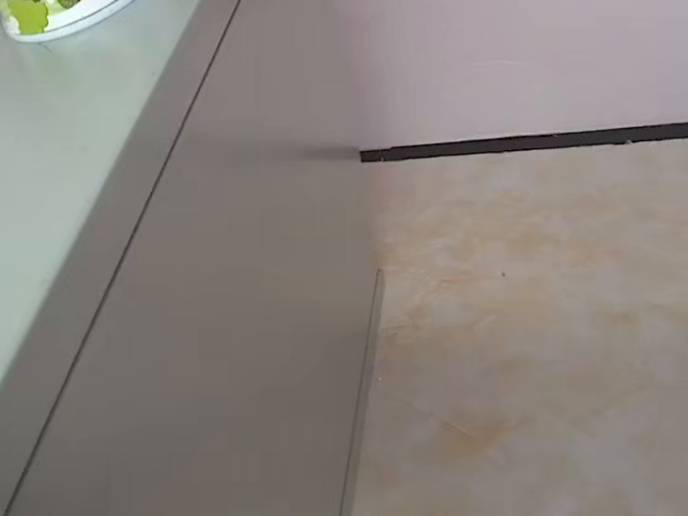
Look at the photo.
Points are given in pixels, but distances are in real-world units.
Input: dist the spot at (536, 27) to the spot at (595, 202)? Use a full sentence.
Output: Going straight from the spot at (536, 27) to the spot at (595, 202) covers 151 millimeters.
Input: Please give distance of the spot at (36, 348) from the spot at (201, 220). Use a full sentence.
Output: The vector from the spot at (36, 348) to the spot at (201, 220) has a length of 93 millimeters.
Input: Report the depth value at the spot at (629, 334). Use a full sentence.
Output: Relative to the camera, the spot at (629, 334) sits at a depth of 529 millimeters.
